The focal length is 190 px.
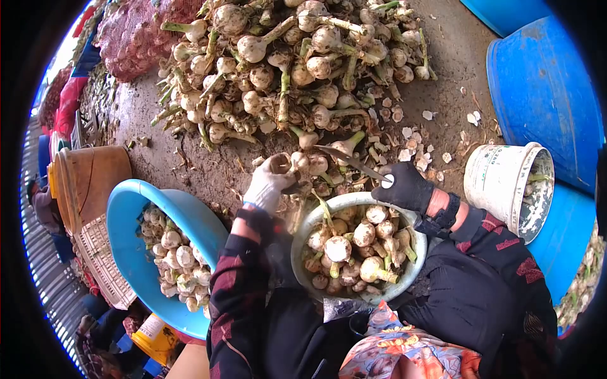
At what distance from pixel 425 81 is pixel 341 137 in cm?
30.2

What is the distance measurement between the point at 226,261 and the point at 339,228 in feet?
0.839

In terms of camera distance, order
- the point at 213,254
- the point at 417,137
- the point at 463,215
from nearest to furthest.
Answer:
the point at 463,215
the point at 213,254
the point at 417,137

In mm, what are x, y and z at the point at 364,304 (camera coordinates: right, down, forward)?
(123, 289, 426)

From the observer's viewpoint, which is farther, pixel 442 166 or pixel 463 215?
pixel 442 166

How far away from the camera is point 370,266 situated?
38.7cm

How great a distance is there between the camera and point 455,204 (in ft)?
0.812

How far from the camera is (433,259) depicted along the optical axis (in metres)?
0.348

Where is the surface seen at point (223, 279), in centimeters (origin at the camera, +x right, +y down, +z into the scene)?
(-15.4, 14.5, 27.0)

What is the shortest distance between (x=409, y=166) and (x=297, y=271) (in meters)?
0.335

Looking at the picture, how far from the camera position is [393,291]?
0.449m

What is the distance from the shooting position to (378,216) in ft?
1.340

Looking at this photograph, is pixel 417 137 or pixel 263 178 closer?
pixel 263 178

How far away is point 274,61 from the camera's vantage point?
27.4cm

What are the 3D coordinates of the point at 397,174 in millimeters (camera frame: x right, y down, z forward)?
(126, -28, 284)

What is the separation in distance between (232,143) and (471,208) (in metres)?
0.551

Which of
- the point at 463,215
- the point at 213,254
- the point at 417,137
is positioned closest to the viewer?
the point at 463,215

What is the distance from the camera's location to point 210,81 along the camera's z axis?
0.300 meters

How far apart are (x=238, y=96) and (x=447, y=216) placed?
0.476m

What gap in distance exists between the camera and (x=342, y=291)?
46.3 cm

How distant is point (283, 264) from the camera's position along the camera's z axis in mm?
488

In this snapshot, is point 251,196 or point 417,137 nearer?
point 251,196

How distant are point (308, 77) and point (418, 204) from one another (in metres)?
0.289
